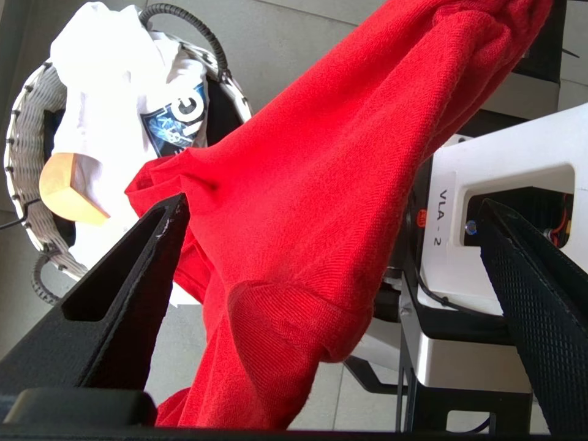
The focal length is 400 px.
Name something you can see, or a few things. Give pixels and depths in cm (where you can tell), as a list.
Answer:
- wooden hanger [68, 189]
- white graphic-print shirt [101, 80]: 56.5 cm
- laundry basket [21, 159]: 57.6 cm
- red sleeve [297, 318]

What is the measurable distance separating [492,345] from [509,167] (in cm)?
21.5

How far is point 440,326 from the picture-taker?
0.437 m

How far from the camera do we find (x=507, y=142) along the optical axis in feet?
1.132

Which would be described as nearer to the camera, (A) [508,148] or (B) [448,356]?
(A) [508,148]

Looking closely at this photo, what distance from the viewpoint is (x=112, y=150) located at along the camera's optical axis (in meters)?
0.583

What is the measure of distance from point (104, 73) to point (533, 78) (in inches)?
22.11

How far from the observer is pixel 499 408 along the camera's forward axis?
1.443ft

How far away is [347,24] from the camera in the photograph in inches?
39.34

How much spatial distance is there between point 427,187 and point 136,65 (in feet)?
1.425

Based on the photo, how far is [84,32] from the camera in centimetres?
55.9

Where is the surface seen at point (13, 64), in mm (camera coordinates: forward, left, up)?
(888, 624, 348)

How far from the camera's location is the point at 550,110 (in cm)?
46.9

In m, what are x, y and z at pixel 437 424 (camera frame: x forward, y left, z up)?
(0.427, -0.157, -0.223)

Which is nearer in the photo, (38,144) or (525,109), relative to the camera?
(525,109)

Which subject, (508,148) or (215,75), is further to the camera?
(215,75)

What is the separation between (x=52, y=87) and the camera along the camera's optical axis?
59.3 centimetres

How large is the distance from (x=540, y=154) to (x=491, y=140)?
0.219 feet
